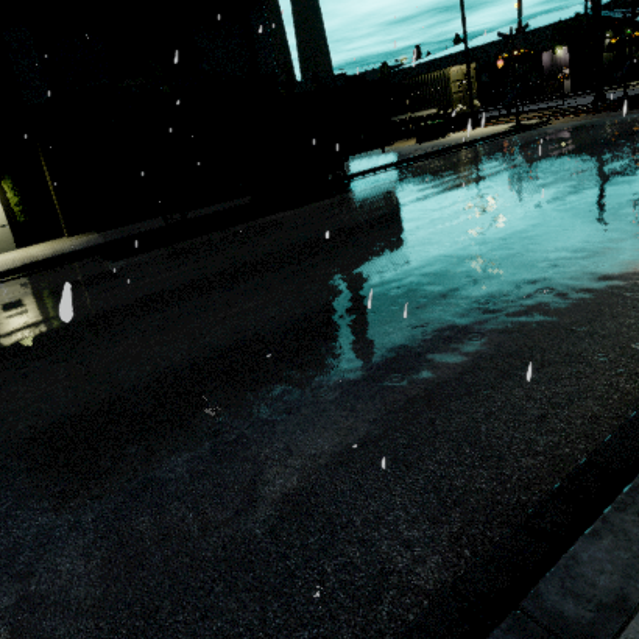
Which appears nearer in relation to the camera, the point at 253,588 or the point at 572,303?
the point at 253,588

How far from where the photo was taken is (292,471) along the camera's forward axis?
154 inches

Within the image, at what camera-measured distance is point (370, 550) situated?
3130mm

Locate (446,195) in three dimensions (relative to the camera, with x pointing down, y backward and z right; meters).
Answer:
(-3.39, -13.42, 3.39)

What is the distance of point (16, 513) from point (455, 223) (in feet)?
29.2

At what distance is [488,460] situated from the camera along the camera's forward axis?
145 inches

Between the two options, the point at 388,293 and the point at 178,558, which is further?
the point at 388,293

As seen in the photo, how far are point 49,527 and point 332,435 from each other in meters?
2.27

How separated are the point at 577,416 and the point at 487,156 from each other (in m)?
17.9

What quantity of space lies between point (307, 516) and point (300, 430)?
1.00m

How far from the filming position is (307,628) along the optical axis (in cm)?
274

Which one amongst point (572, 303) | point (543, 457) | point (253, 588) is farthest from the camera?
point (572, 303)

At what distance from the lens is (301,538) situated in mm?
3299

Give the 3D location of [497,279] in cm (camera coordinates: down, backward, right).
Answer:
(-57, -691, 240)

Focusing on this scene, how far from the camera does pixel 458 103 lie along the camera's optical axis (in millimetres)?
33002

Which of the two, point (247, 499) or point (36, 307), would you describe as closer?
point (247, 499)

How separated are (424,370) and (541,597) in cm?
271

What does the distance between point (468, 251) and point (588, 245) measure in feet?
5.57

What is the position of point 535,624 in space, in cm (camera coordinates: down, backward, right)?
(127, -229, 90)

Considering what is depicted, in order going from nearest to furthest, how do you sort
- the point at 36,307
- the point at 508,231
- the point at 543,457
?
1. the point at 543,457
2. the point at 508,231
3. the point at 36,307

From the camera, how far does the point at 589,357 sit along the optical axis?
470 centimetres

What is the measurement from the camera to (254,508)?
3.61 meters

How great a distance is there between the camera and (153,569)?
10.7ft
